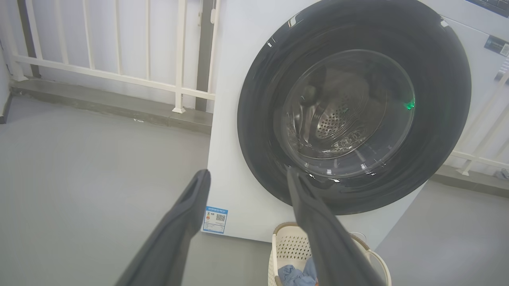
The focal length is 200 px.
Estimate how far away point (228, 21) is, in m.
0.362
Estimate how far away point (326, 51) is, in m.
0.379
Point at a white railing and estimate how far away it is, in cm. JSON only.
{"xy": [119, 75], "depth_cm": 127.1}
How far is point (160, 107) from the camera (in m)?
1.373
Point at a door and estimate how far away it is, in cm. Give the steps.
Position in the image: (254, 131)
Opposite edges: (237, 107), (469, 107)
Span in the image = 469 - 237 = 232 px
Real span ~ 47.6 cm
Distance from the camera = focal length * real span / span in the image = 200 * 47.6 / 232 = 41.0 cm
